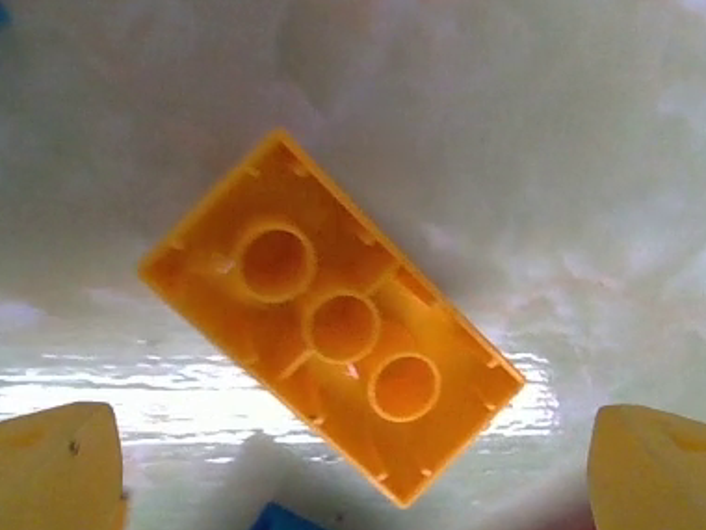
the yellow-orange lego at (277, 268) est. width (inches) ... 1.2
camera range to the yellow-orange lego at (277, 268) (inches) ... 4.7
